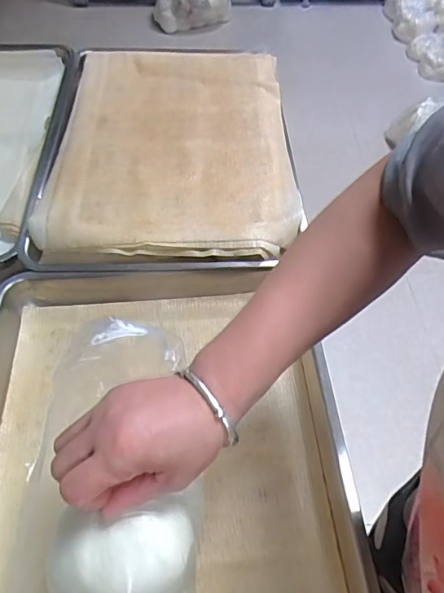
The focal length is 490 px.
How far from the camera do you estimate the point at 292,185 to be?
715 mm

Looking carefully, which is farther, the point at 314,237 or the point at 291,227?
the point at 291,227

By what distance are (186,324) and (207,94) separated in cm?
45.0

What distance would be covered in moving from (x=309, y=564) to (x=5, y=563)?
290mm

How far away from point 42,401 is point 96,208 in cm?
26.6

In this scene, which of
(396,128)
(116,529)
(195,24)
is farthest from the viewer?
(195,24)

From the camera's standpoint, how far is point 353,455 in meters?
1.31

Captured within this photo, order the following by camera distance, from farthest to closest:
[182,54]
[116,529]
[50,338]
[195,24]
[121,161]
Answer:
1. [195,24]
2. [182,54]
3. [121,161]
4. [50,338]
5. [116,529]

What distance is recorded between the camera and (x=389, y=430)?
1365 mm

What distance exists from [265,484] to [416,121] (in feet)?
5.81

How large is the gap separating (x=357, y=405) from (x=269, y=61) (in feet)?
3.02

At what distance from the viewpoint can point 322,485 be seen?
504 millimetres

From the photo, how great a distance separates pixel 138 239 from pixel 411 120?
1.62m

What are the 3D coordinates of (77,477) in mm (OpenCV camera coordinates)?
(-88, 111, 302)

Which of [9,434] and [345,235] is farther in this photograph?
[9,434]

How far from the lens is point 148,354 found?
16.41 inches

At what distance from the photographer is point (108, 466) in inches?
11.50

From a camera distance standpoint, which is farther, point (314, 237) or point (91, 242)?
point (91, 242)

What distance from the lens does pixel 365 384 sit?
1.41 metres

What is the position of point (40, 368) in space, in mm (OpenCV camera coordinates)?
(-221, 88, 600)

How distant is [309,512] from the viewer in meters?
0.49

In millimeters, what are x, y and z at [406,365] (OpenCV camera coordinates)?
(539, 201, 1447)

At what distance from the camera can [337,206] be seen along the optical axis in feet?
1.25
